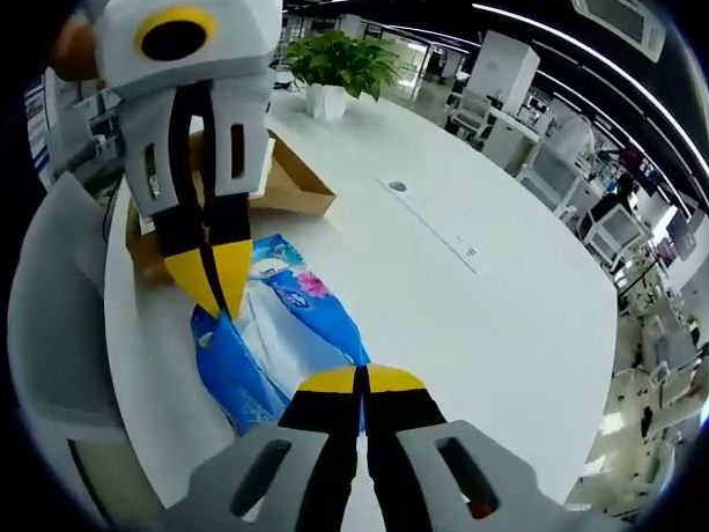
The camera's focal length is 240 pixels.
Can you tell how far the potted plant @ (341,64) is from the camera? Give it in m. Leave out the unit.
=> 0.544
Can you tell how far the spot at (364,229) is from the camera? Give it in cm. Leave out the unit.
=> 40.1
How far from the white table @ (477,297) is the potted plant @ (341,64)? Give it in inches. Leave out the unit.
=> 28.3
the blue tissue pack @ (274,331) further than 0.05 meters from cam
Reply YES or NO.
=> YES
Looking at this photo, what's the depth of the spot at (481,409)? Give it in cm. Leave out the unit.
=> 24.2
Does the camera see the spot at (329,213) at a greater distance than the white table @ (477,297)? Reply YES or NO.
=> YES
